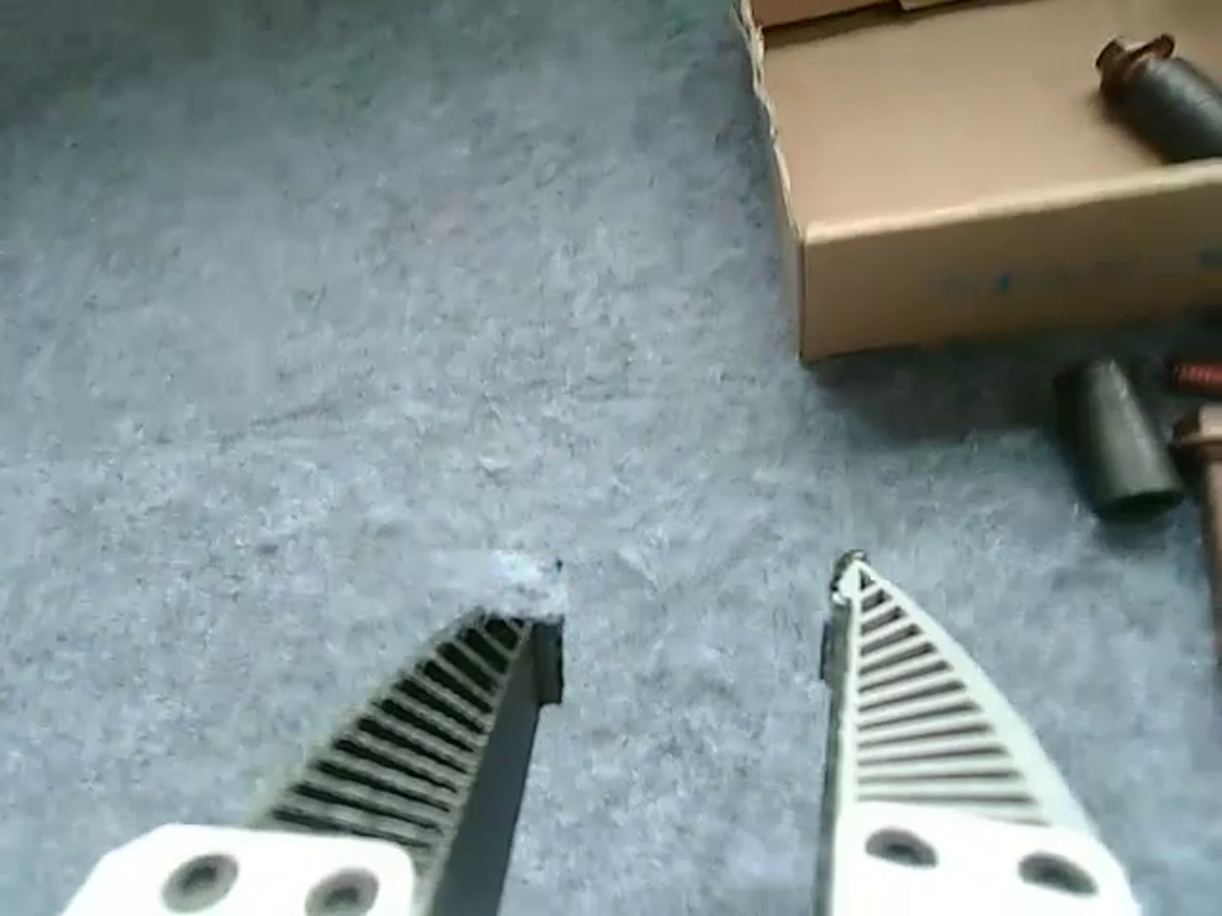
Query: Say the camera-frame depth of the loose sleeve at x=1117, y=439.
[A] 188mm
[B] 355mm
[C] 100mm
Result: A
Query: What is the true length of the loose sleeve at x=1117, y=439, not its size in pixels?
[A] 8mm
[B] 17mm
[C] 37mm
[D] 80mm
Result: C
